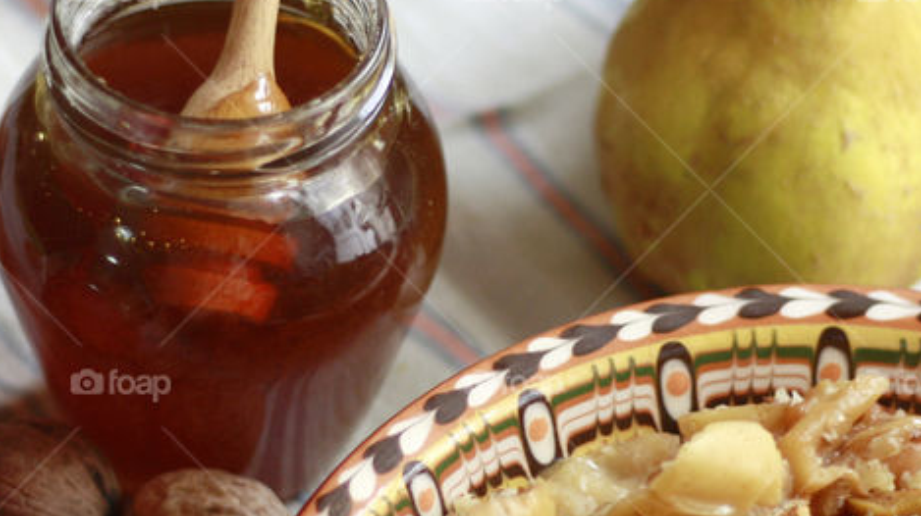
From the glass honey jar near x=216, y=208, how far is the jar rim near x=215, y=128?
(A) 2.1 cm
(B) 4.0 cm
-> A
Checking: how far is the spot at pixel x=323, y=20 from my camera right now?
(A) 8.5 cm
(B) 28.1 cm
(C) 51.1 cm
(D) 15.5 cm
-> C
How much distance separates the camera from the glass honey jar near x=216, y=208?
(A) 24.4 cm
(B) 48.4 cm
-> B
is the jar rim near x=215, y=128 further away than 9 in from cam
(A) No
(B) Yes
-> B
